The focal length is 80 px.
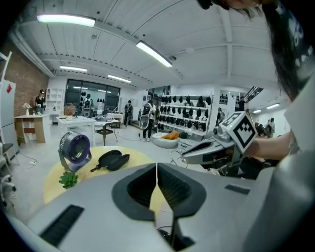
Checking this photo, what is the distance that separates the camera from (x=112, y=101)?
451.8 centimetres

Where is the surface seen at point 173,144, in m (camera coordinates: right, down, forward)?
(0.490, 0.562, 2.364)

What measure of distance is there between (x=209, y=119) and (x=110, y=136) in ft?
11.221

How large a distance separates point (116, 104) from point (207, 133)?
530.1cm

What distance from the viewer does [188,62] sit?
1.997 metres

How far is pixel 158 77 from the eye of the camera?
3.458 m

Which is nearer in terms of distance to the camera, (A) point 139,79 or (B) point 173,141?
(B) point 173,141

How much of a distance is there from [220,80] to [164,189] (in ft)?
11.717

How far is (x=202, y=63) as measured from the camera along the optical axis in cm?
186.8

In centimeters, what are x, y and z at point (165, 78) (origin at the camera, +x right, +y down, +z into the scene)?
(42.8, -237.7, 348.9)

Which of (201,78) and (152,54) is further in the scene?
(201,78)

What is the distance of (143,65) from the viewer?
8.454ft

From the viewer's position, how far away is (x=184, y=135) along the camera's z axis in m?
2.907

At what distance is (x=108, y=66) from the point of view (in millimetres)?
2401

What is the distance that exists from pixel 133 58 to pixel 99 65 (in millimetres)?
1451

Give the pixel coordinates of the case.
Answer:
(111, 160)

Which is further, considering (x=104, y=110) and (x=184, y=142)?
(x=104, y=110)

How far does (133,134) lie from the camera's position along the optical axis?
315.4cm
